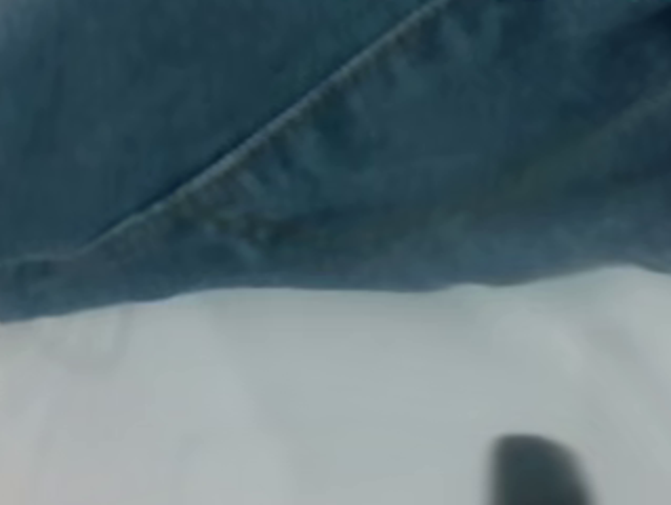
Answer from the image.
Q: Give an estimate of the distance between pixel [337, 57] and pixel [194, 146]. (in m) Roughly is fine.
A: Roughly 0.06 metres
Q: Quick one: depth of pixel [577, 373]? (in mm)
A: Roughly 262 millimetres
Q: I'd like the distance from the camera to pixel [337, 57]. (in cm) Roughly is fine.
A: Roughly 26 centimetres
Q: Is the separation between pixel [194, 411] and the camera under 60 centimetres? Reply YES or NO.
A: YES
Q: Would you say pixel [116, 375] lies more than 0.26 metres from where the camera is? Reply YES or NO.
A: YES
